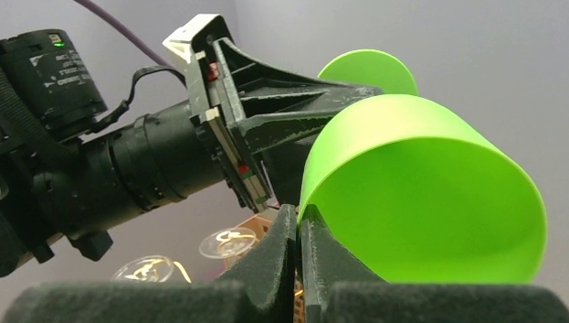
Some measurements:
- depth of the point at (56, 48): 231 millimetres
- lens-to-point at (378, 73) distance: 263 millimetres
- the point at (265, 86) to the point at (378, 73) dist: 78 millimetres
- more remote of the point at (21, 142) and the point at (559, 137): the point at (559, 137)
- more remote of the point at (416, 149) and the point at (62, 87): the point at (62, 87)
